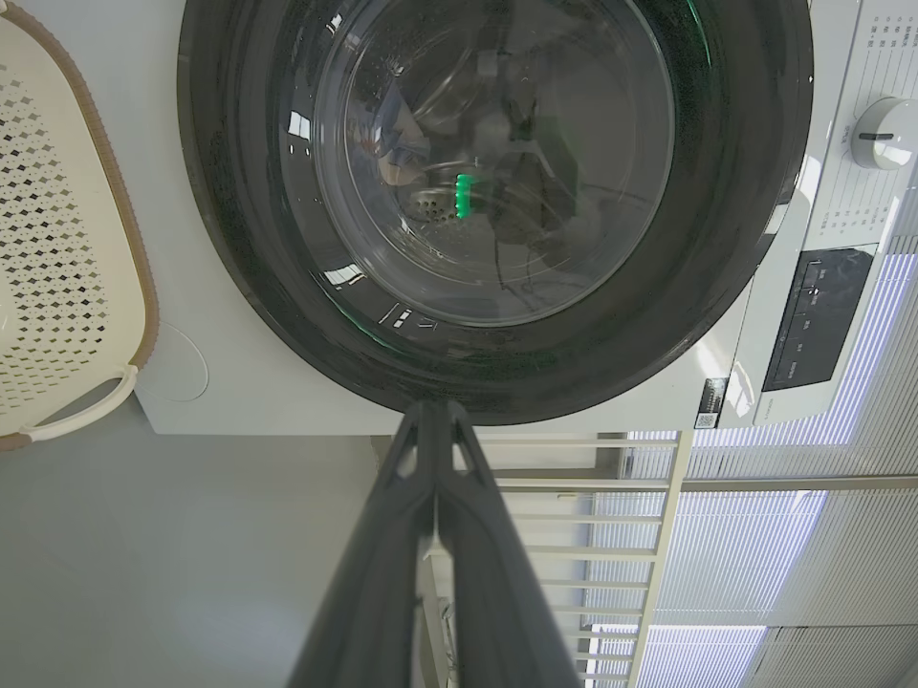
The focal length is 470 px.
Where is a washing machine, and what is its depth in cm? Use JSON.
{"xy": [378, 245], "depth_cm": 41.9}
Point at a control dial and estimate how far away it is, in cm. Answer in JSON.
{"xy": [892, 125], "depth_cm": 30.8}
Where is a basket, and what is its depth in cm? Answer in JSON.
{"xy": [0, 316], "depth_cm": 39.4}
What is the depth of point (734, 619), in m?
1.816
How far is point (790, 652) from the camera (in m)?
1.866
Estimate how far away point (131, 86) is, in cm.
36.3
